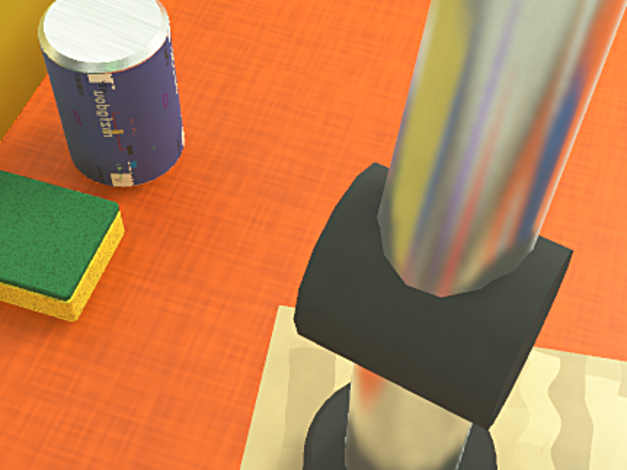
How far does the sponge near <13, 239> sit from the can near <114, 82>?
109 millimeters

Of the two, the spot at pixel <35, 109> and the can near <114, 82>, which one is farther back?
The spot at pixel <35, 109>

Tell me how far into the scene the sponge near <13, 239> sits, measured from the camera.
597 millimeters

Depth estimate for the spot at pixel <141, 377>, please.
579 millimeters

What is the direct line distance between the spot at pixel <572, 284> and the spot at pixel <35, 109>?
369 millimeters

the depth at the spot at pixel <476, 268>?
347 millimeters

